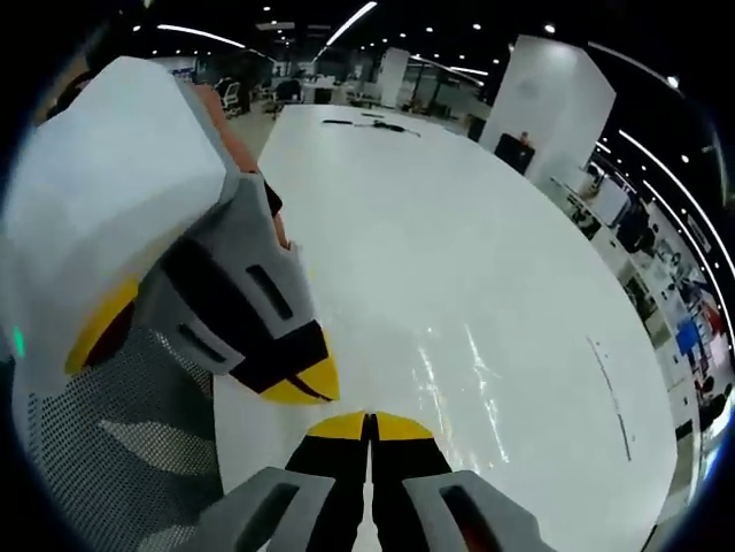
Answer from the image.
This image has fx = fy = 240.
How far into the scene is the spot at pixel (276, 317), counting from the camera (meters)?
It's about 0.099 meters away.

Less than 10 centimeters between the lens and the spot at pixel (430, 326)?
nope

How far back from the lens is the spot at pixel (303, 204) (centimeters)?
Estimated at 36.8 centimeters.

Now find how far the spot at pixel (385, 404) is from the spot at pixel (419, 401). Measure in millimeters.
Estimated: 34 millimeters.

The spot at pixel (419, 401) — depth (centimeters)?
I'd estimate 20.8 centimeters.

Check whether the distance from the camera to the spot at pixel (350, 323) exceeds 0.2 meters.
yep

